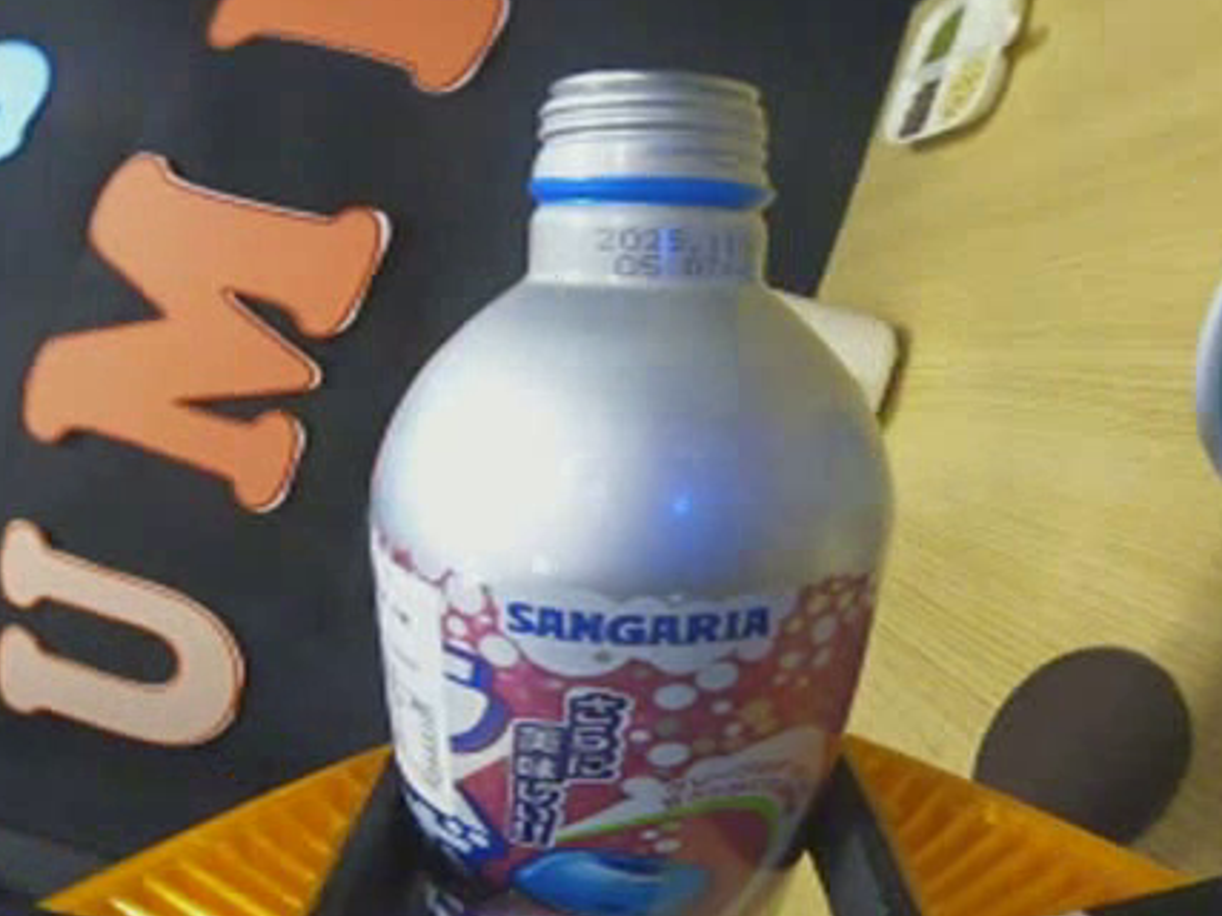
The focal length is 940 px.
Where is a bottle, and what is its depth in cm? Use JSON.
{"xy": [625, 562], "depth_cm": 8.9}
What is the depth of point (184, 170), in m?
0.81
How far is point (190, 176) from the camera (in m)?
0.81
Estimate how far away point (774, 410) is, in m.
0.10
